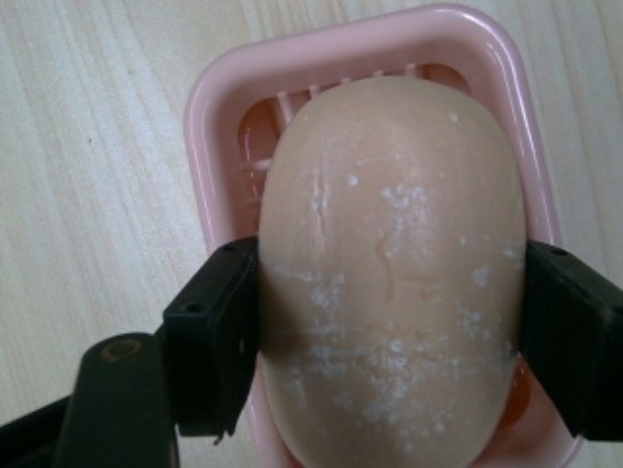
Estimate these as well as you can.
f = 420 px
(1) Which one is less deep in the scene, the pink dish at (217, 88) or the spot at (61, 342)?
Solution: It looks like the pink dish at (217, 88) is nearer.
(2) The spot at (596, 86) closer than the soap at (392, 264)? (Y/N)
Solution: N
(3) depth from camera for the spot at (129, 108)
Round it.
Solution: 14 cm from the camera.
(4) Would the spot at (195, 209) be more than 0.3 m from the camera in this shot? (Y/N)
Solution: N
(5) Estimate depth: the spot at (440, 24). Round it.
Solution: Approximately 10 cm.
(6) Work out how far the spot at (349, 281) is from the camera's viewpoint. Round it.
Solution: I'd say 7 cm.
